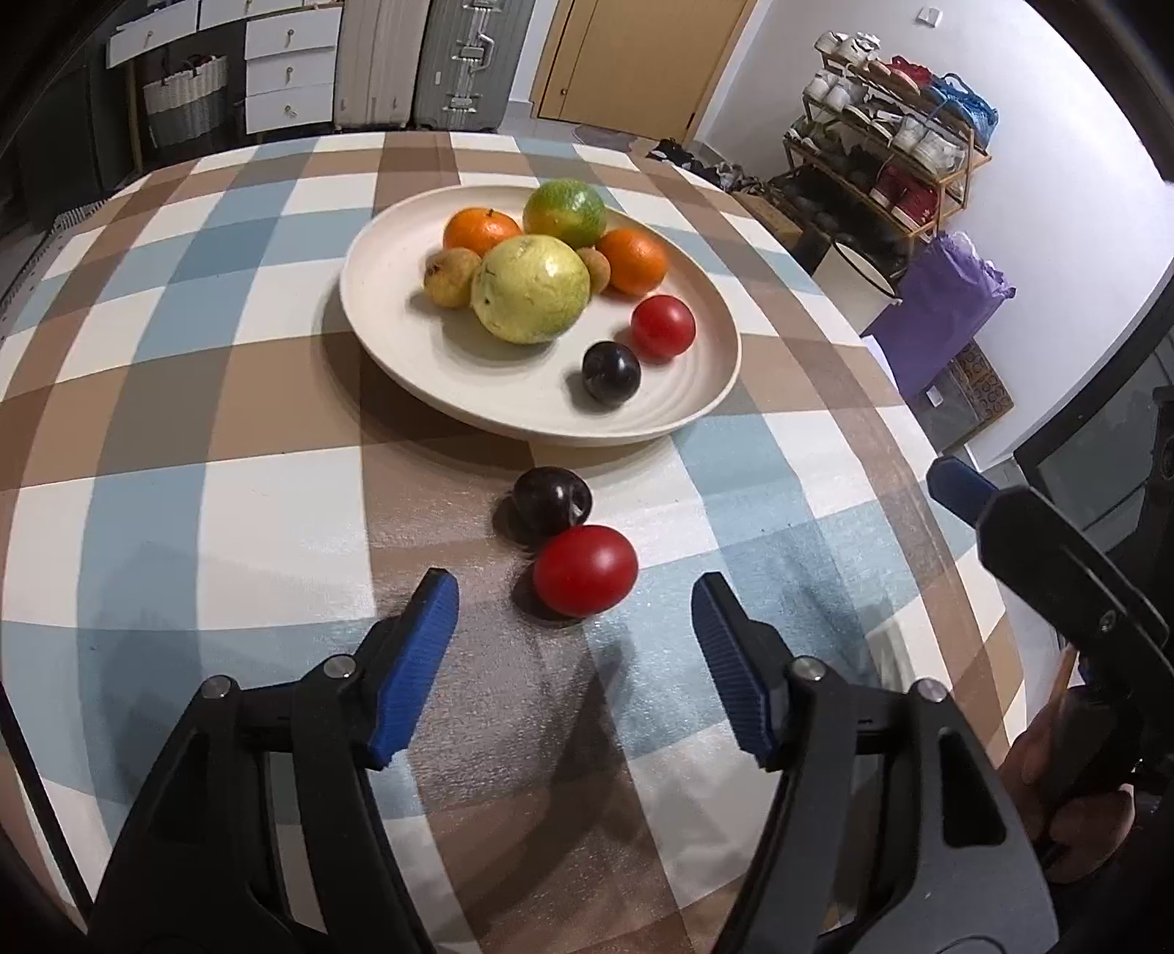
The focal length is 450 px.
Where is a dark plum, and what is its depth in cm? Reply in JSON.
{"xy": [611, 371], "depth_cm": 20.8}
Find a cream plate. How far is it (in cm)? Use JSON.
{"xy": [412, 346], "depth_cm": 21.3}
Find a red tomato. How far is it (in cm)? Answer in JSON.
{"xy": [585, 571], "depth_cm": 14.8}
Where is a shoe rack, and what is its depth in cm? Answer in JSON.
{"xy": [892, 169], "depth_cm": 113.6}
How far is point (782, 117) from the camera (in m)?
1.91
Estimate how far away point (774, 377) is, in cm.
29.6
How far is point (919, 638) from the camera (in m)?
0.21
